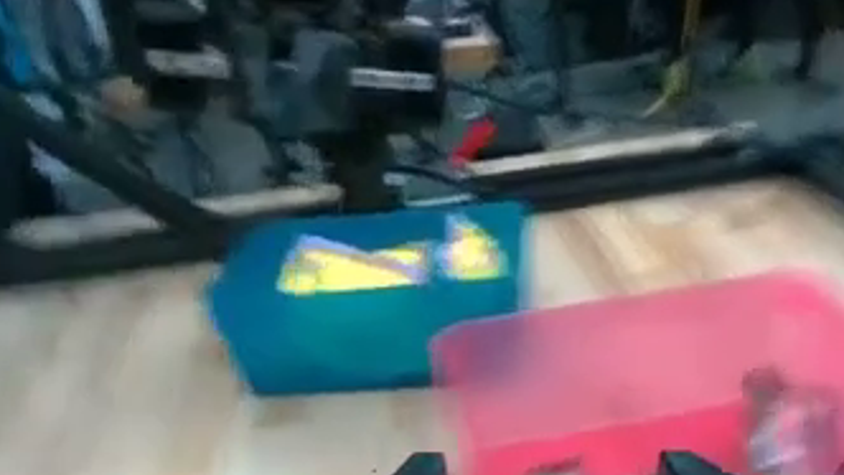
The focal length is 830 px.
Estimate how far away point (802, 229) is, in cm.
64.5
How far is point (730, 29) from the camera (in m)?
3.657
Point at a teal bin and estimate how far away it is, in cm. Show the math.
Pixel: (321, 336)
Edge pixels: (212, 315), (519, 288)
Apparent size = sqrt((519 - 212)^2 + (315 - 288)^2) = 308 px
Actual size: about 17.1 cm
Distance from the camera = focal length * actual size / apparent size = 830 * 17.1 / 308 = 46.1 cm
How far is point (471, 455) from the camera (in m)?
0.412
